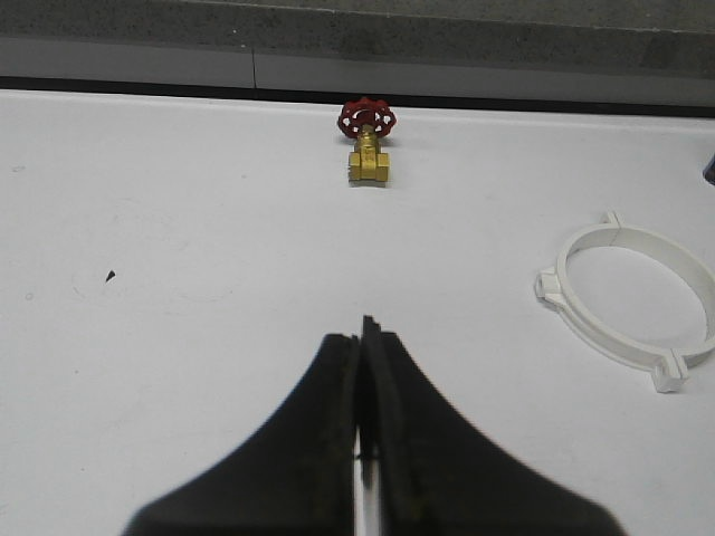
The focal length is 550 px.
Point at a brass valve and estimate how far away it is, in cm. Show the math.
Position in the image: (365, 120)
Edge pixels: (359, 180), (370, 100)
Apparent size = sqrt((370 - 359)**2 + (180 - 100)**2) = 81 px
Real size ~ 7.3 cm
Depth = focal length * real size / apparent size = 550 * 7.3 / 81 = 49.6 cm
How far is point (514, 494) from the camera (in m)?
0.064
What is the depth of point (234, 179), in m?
0.468
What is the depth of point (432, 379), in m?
0.354
